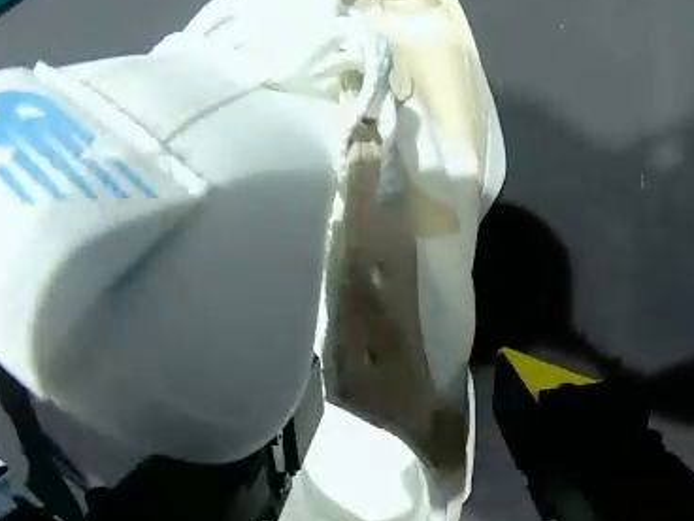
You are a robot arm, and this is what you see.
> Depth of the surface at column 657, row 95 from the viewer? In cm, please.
13.1
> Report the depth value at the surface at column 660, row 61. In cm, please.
12.8
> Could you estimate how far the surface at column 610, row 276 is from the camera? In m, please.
0.147
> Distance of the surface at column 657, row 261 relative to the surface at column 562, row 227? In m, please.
0.050
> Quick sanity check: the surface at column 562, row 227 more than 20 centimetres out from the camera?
no
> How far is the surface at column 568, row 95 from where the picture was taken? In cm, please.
14.5
